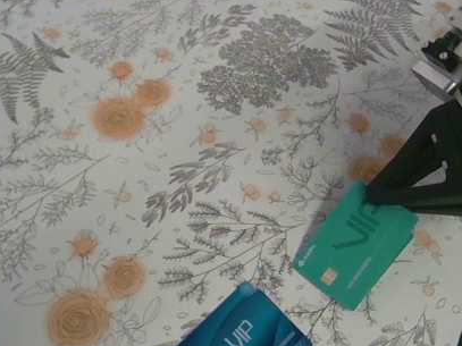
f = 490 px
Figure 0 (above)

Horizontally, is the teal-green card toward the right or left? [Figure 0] right
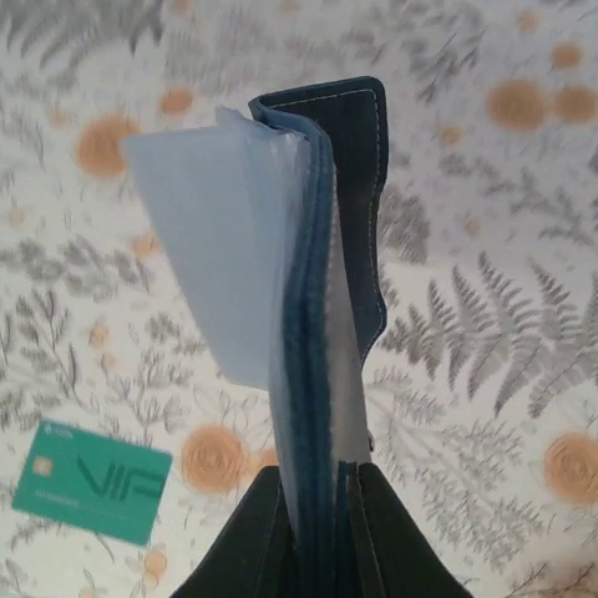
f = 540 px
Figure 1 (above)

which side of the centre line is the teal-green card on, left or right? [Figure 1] left
